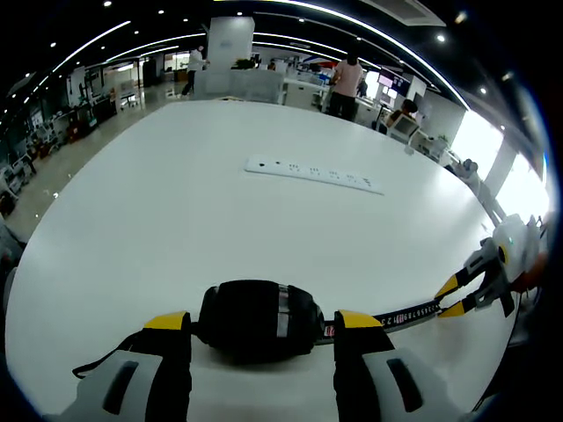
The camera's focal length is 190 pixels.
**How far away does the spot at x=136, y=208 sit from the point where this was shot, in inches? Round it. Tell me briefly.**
The range from the camera to the spot at x=136, y=208 is 9 in.

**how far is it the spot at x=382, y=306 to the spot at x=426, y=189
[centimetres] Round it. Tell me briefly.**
distance from the spot at x=382, y=306 to the spot at x=426, y=189 is roughly 51 cm

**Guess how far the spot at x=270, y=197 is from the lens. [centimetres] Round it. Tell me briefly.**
The estimated depth of the spot at x=270, y=197 from the camera is 28 cm.

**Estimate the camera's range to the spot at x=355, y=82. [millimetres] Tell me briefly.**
From the lens, the spot at x=355, y=82 is about 1969 mm away.

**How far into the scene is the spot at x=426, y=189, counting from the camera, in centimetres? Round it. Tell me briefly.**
The spot at x=426, y=189 is at a depth of 45 cm.

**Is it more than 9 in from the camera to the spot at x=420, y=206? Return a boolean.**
true

